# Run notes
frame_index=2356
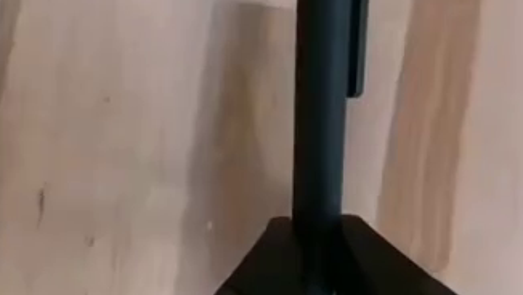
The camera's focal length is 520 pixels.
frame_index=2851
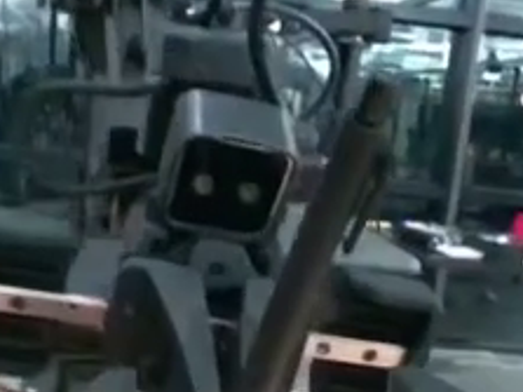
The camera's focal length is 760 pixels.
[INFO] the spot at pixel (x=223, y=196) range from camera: 30 cm
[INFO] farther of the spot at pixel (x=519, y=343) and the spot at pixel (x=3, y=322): the spot at pixel (x=519, y=343)
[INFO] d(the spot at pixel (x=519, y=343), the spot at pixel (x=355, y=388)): 390 cm
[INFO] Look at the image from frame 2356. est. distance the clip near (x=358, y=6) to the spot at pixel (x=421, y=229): 5 cm
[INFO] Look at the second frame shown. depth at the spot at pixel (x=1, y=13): 348 cm
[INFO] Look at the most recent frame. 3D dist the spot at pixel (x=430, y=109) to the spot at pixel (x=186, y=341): 378 cm
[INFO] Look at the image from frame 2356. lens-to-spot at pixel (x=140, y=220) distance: 12 cm
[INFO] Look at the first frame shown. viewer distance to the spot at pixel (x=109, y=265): 12 cm
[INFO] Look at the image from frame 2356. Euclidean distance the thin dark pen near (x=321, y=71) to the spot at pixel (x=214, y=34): 3 cm
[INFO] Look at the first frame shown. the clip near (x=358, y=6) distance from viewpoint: 10 cm
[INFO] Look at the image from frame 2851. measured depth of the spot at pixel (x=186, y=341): 24 cm
